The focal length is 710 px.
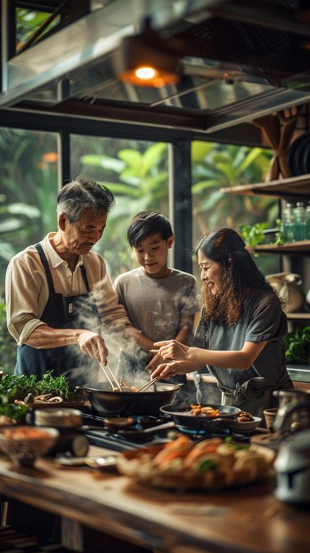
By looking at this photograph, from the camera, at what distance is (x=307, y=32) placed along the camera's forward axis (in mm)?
2224

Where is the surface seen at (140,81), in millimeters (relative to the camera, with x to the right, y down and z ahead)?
(-49, -675, 2468)

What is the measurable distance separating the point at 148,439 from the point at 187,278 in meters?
1.82

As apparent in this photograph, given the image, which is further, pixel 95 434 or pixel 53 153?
pixel 53 153

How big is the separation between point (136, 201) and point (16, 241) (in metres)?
1.59

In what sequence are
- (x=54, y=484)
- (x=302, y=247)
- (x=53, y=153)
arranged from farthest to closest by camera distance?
(x=53, y=153), (x=302, y=247), (x=54, y=484)

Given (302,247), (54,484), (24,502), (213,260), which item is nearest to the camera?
(54,484)

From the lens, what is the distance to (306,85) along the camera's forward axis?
2718mm

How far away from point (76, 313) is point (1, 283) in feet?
13.3

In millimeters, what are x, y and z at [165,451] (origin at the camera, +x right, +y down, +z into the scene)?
(27, 458, 1866)

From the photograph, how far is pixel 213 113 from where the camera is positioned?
373 cm

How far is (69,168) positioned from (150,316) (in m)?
1.39

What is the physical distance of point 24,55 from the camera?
2.80 meters

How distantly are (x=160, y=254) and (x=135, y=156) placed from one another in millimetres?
5130

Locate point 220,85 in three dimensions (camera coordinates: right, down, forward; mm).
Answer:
(273, -797, 2986)

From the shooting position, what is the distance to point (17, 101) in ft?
9.48

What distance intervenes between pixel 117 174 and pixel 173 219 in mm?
4414

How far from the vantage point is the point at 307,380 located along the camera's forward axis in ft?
13.9

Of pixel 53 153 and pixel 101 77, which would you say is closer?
pixel 101 77

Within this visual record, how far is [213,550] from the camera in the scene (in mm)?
1374

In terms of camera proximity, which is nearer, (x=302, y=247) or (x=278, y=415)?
(x=278, y=415)

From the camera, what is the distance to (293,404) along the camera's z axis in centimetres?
203

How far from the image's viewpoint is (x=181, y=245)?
5277 millimetres
